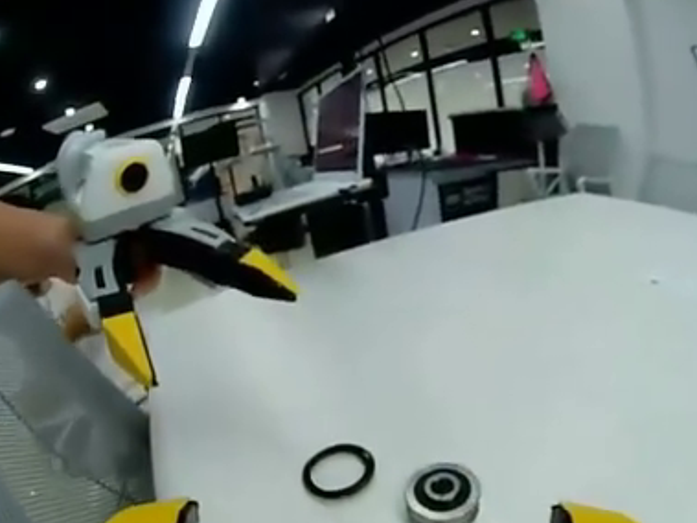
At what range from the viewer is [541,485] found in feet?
0.586

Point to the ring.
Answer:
[337,472]

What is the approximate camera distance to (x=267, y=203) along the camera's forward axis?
2.608 feet

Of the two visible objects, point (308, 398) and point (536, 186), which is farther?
point (536, 186)

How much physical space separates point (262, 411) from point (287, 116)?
4.545 meters

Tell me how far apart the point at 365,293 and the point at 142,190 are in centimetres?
31.6

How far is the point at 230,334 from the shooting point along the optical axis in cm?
45.1

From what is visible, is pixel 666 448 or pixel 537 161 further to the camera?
pixel 537 161

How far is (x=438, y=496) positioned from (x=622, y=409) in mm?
160

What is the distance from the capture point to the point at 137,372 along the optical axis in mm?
206

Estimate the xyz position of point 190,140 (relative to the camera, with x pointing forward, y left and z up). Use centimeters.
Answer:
(296.9, 131.8, 103.4)

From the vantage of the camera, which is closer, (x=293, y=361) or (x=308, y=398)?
(x=308, y=398)

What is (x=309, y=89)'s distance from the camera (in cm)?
433.1

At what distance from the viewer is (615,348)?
287 mm

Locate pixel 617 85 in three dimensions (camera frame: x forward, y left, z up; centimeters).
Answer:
(163.4, -145.0, 104.8)

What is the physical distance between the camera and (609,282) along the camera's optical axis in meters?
0.415

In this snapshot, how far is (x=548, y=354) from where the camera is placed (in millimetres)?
302

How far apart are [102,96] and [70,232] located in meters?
4.162
